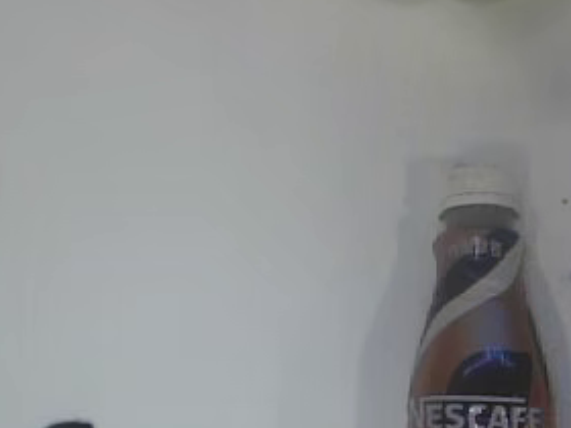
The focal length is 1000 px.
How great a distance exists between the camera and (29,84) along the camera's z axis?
0.463m

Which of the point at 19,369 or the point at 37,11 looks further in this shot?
the point at 37,11

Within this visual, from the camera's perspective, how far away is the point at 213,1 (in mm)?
464

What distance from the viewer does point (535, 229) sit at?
1.427 ft

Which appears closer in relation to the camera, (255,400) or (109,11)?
(255,400)

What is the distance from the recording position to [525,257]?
0.433m

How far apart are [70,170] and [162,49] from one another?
0.068 metres

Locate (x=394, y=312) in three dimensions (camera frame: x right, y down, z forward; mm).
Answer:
(47, 43, 433)

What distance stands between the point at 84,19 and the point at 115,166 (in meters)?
0.071

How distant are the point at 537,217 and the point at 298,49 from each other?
131 millimetres

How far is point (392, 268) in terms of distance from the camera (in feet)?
1.431

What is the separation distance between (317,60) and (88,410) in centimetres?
18.4

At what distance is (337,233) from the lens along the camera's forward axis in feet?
1.445

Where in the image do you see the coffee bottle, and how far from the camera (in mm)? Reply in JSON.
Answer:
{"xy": [490, 380], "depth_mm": 370}

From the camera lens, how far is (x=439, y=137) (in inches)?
17.54

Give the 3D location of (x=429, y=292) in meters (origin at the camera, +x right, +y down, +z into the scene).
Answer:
(0.063, 0.034, 0.433)

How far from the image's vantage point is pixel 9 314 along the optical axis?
445mm
